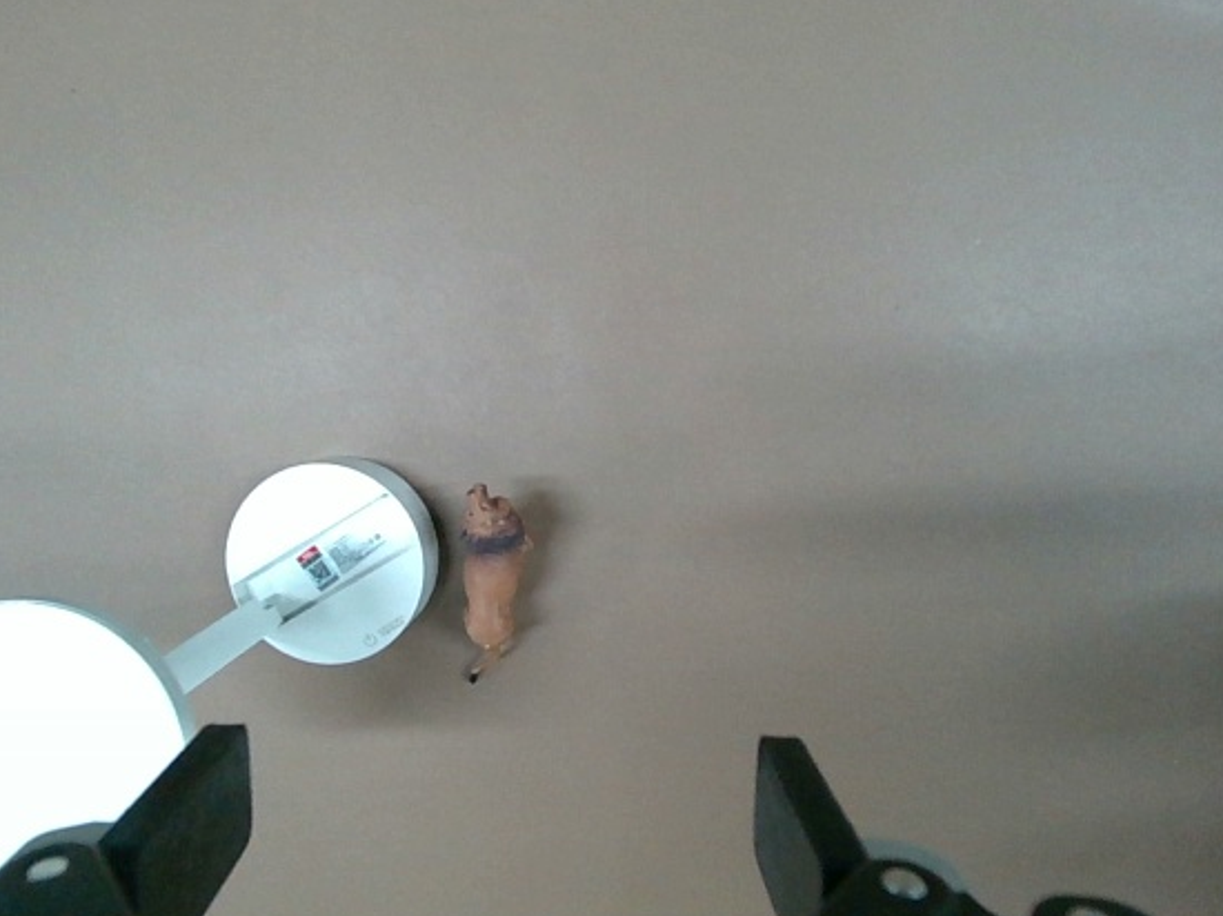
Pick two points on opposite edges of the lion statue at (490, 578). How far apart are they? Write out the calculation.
Actual size ≈ 3.1 cm
Opposite edges: (463, 578), (521, 578)
Size in the image = 521 - 463 = 58 px
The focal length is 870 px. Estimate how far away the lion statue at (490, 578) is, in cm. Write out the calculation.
Distance = focal length · actual size / size in the image = 870 · 3.1 / 58 = 46.5 cm
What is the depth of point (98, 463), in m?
0.535
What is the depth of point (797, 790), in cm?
12.8
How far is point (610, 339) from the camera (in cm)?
49.6
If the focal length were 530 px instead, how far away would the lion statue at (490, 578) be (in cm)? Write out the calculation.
Distance = focal length · actual size / size in the image = 530 · 3.1 / 58 = 28.3 cm
